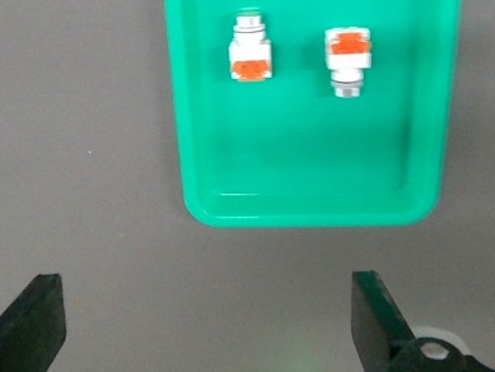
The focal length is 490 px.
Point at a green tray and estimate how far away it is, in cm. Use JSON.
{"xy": [278, 152], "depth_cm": 53.0}
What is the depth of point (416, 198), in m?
0.514
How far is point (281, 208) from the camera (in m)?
0.537
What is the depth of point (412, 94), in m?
0.497
